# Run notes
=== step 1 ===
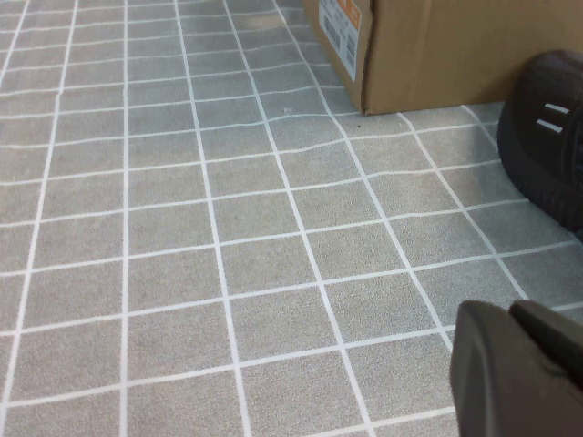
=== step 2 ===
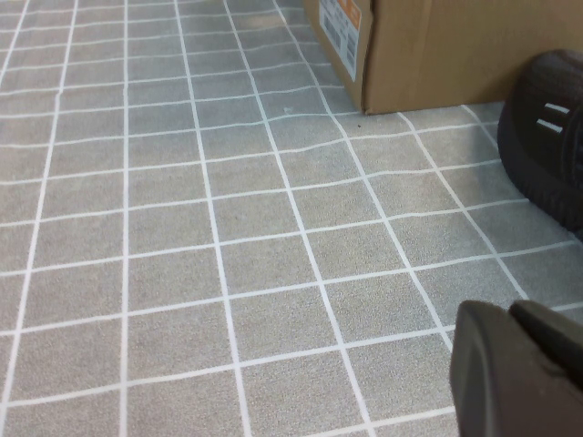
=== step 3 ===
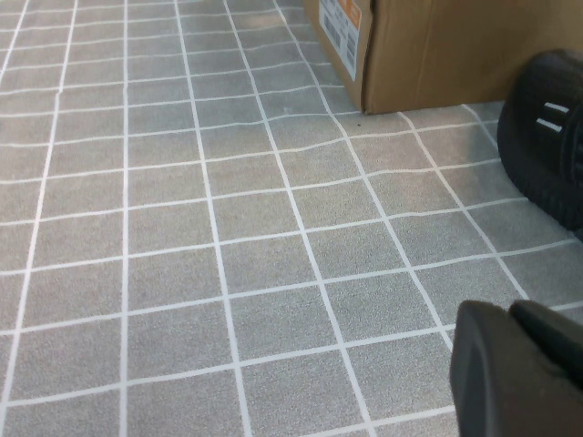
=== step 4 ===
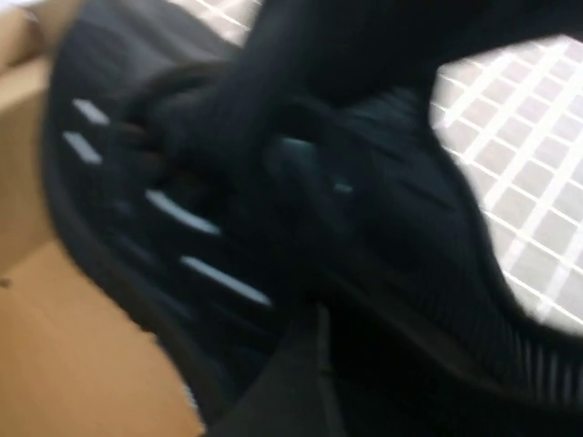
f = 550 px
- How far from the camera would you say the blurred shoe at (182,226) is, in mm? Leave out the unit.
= 145
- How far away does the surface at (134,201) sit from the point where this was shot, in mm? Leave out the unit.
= 158
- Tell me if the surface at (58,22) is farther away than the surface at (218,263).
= Yes
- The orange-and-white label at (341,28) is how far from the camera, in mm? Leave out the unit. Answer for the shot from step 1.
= 413
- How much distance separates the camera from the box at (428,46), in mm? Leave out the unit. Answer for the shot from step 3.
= 367
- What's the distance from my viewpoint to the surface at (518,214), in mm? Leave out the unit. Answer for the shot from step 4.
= 490
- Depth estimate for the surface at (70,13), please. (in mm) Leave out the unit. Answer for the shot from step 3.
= 528
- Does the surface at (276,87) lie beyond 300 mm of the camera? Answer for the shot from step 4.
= No
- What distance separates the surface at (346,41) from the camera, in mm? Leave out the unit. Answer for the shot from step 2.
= 407
